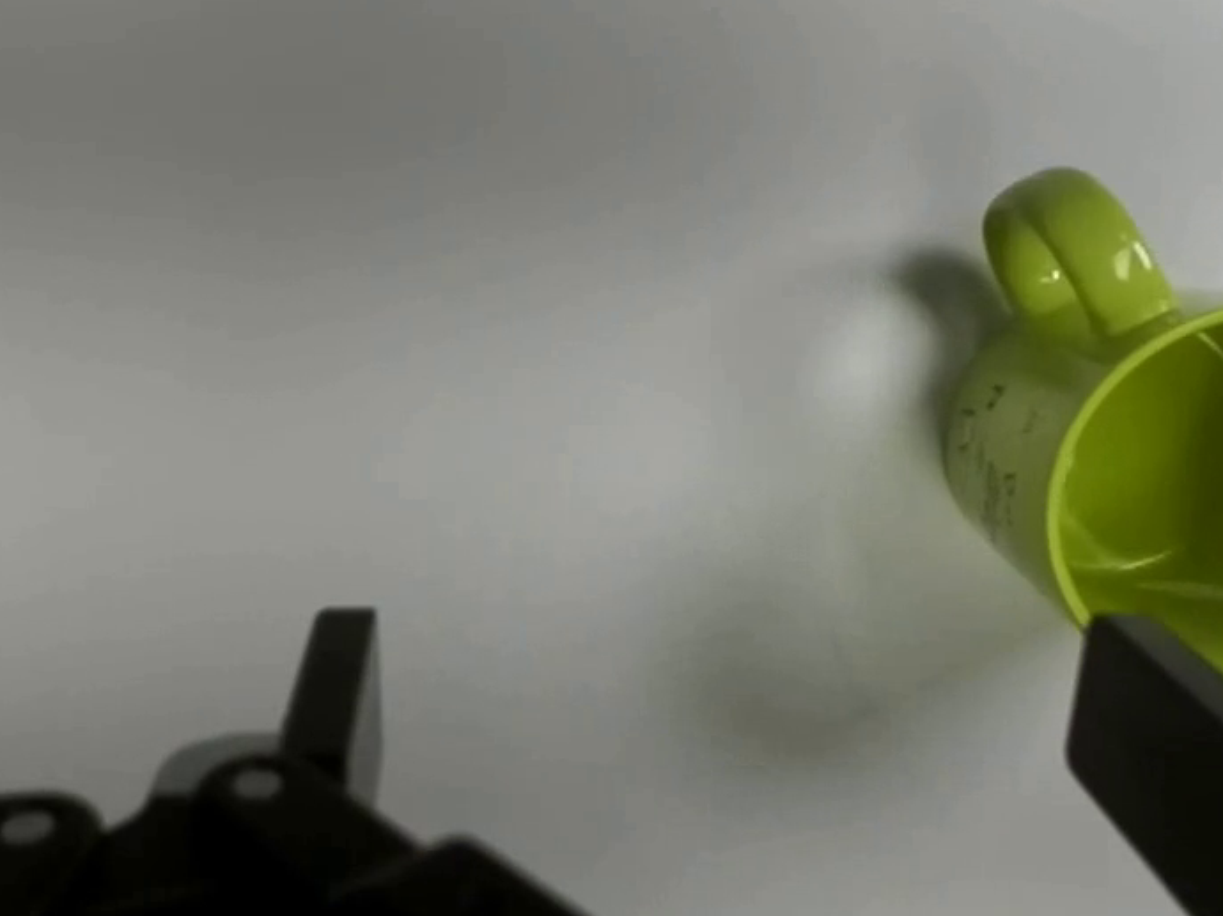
If this picture were projected onto a translucent screen, which side would the curved side handle near (1071,259) be on for someone watching from behind it: right or left? -> left
If the robot shifts sideways to the camera's left, does it go toward or away from the mug near (1213,458)? -> away from
Suppose someone pokes the curved side handle near (1071,259) so it slides right in the picture; does it go toward the centre or away from the centre of the frame? -> away from the centre
A horizontal line sweeps up the photo from the bottom edge. Which of the mug near (1213,458) or the curved side handle near (1071,259) does it touch first? -> the mug
Is a left pan the correct fix for the mug near (1213,458) being off-centre? -> no
